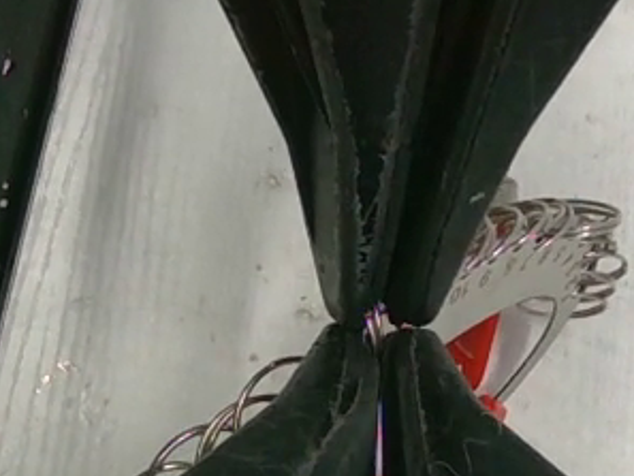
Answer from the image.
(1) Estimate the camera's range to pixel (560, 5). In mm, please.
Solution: The camera is separated from pixel (560, 5) by 98 mm.
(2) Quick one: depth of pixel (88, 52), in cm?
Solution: From where the picture was taken, pixel (88, 52) is about 25.3 cm away.
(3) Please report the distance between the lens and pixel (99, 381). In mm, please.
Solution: The camera sees pixel (99, 381) at a depth of 233 mm.
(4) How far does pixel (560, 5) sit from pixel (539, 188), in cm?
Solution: The direct distance between pixel (539, 188) and pixel (560, 5) works out to 16.6 cm.
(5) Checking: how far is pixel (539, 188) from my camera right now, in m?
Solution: The camera sees pixel (539, 188) at a depth of 0.259 m.
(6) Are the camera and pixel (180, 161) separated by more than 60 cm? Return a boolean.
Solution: False
